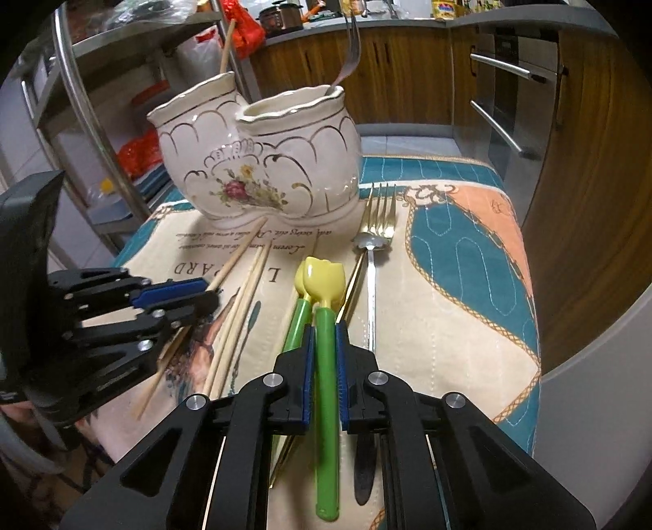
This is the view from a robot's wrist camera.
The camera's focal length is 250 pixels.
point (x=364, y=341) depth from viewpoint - 133 millimeters.
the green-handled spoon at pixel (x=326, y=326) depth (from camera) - 116 millimeters.
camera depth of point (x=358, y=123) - 1400 millimeters.
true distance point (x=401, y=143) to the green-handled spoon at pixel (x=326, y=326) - 1509 millimeters.
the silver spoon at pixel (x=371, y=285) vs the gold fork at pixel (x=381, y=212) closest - The silver spoon.
